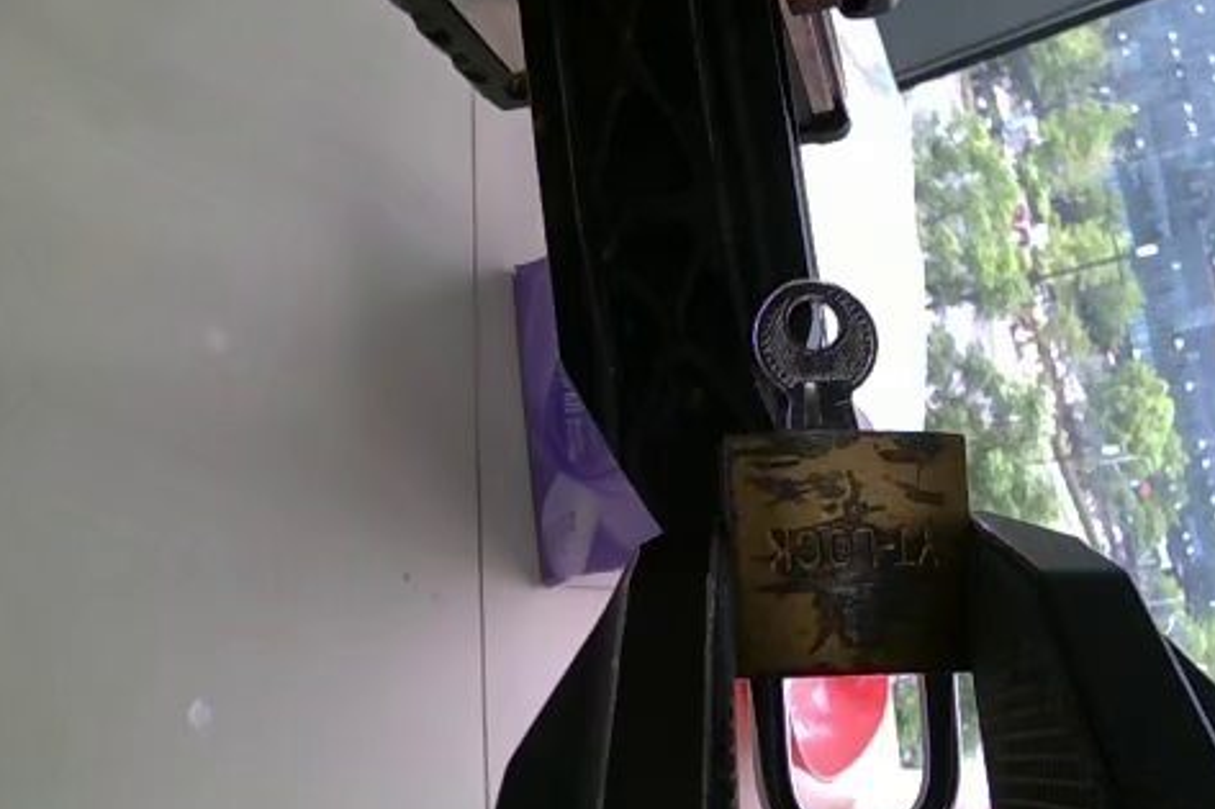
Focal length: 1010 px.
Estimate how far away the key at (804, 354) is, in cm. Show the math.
Real span: about 1.3 cm
Opposite edges: (756, 354), (877, 354)
Span in the image = 877 - 756 = 121 px
Depth = focal length * real span / span in the image = 1010 * 1.3 / 121 = 10.9 cm
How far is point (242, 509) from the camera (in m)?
0.246
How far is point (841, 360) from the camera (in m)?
0.104
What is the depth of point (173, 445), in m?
0.232
